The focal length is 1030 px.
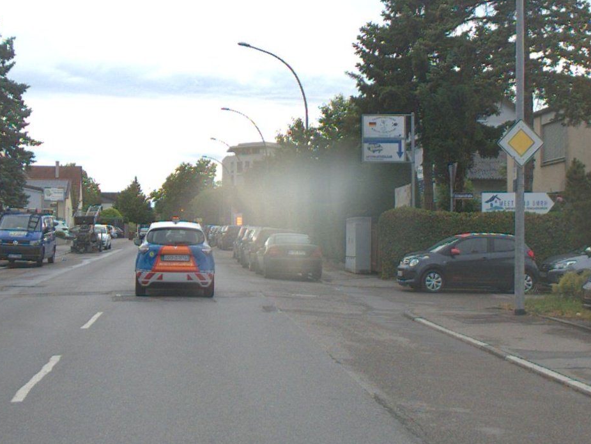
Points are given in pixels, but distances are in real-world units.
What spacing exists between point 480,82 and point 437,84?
1.70 meters

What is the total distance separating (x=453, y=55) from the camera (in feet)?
105

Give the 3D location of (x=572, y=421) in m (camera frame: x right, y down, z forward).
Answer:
(2.27, 1.57, 8.69)

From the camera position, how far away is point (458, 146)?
31.1 m

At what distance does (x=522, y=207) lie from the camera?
30393 mm

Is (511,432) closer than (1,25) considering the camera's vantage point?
Yes

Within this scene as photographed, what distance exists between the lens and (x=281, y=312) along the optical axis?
18.6 metres

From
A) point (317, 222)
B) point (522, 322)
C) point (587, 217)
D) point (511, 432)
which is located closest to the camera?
point (511, 432)

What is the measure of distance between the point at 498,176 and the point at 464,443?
2160 inches

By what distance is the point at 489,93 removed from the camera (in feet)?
101

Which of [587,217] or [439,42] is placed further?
[439,42]

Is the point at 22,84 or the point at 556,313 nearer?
the point at 556,313

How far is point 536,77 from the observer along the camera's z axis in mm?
31017

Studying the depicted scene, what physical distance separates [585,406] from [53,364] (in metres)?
5.48

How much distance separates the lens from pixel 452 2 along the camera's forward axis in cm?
3172

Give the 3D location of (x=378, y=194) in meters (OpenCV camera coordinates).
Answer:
(2.76, -0.89, 34.95)

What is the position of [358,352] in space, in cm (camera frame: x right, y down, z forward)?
(78, 153, 1289)

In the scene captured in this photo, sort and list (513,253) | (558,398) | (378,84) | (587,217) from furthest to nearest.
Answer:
(378,84) → (513,253) → (587,217) → (558,398)

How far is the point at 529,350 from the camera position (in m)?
13.4

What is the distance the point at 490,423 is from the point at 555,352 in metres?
4.87

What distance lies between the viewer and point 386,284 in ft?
94.6

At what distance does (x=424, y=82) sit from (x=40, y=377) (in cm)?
3059

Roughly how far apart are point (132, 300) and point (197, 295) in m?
1.46
